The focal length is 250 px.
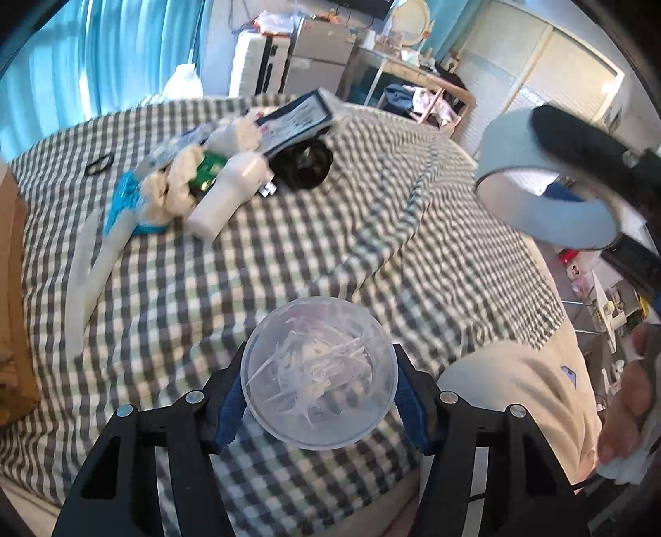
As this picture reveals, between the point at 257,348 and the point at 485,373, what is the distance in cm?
17.6

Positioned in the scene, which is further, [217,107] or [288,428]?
[217,107]

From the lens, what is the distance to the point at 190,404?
6.8cm

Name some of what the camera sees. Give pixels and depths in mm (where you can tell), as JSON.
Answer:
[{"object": "checked bedcover", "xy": [289, 256], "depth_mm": 224}, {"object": "green packet", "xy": [209, 172], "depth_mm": 215}, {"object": "blue-edged flat pack", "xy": [296, 120], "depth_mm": 232}, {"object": "tape roll", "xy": [537, 182]}, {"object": "white bottle", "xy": [227, 192], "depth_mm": 202}, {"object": "black hair tie", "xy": [99, 163]}]

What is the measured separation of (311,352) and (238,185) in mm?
175

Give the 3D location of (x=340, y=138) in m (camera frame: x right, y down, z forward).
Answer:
(0.025, -0.198, 0.308)

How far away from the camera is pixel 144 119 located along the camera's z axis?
0.224 metres

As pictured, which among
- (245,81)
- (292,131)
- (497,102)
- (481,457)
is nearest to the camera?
(481,457)

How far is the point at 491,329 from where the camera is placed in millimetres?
254

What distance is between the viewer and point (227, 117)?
26.4 cm

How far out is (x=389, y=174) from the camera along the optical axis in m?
0.333

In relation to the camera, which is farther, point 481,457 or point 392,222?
point 392,222

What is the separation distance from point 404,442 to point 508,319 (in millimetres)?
224

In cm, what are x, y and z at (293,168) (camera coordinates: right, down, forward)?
(-3.0, -11.9, 24.6)

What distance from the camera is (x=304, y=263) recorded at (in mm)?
227

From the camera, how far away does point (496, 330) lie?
256 millimetres

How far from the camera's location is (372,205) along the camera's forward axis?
29.4 cm

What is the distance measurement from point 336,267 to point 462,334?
14.9 cm
